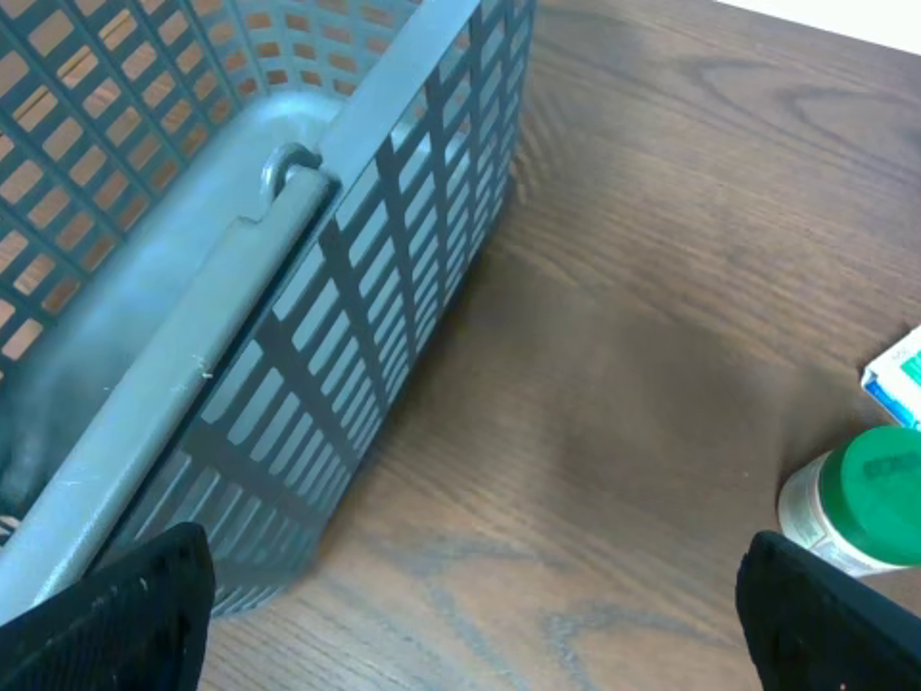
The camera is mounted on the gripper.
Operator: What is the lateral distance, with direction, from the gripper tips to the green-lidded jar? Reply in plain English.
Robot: It's 19.4 centimeters right.
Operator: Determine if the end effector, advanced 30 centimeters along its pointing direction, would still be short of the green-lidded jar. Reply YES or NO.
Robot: NO.
